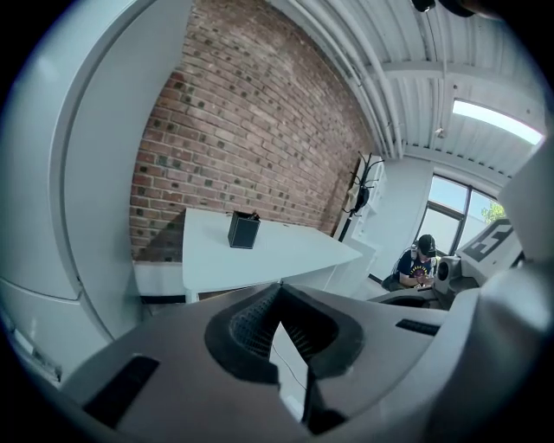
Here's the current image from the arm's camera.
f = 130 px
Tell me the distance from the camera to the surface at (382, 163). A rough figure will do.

Roughly 1525 millimeters

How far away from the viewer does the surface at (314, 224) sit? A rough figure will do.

Roughly 1526 millimeters

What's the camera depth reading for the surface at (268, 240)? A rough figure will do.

Roughly 656 millimeters

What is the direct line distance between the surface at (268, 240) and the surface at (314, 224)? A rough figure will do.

Roughly 991 millimeters

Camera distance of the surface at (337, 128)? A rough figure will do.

Roughly 1187 millimeters

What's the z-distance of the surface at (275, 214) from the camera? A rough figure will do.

Roughly 1105 millimeters

